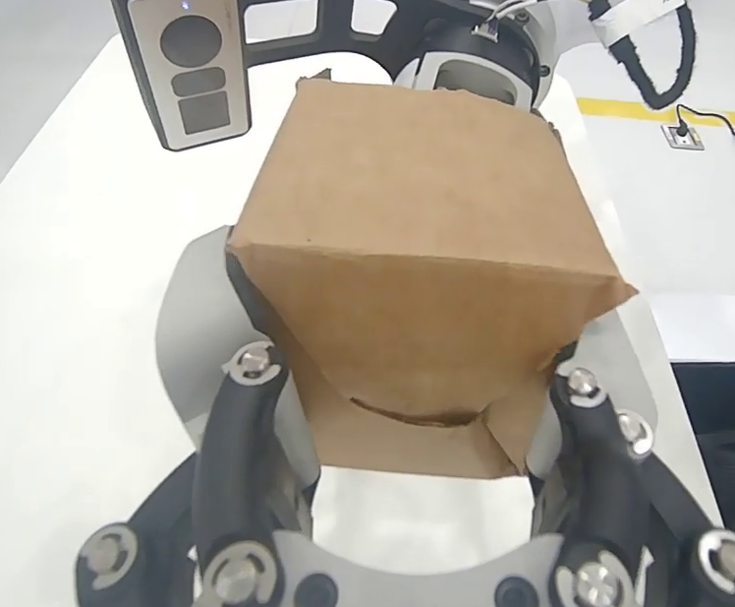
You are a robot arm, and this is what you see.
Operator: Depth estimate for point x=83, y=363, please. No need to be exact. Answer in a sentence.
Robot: It's 14 in away.
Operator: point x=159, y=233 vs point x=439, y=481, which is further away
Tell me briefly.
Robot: Point x=159, y=233, I'd say.
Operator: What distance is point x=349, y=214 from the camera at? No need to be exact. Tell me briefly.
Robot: Maybe 4 in.
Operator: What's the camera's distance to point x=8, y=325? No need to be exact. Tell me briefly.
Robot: Looks like 15 in.
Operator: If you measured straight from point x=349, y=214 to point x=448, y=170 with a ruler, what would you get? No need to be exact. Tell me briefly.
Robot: Somewhere around 1 in.
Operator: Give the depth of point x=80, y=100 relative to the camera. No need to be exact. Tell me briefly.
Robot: 21 in from the camera.
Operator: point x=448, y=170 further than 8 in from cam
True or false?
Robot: false
